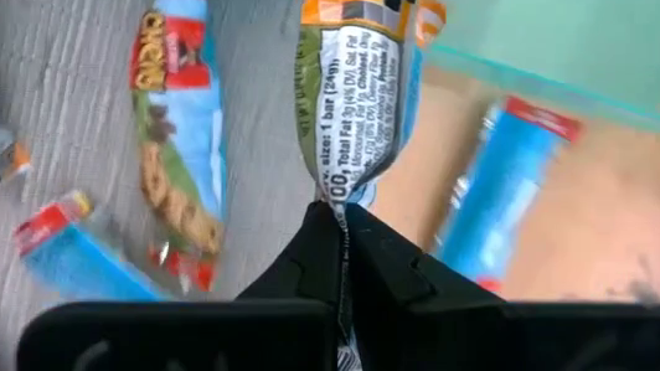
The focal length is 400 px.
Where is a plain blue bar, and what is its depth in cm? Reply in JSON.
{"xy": [510, 192], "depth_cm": 17.6}
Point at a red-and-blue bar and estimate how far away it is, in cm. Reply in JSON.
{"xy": [176, 166], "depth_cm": 16.3}
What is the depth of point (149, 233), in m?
0.189
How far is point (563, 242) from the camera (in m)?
0.209
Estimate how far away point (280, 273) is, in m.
0.066
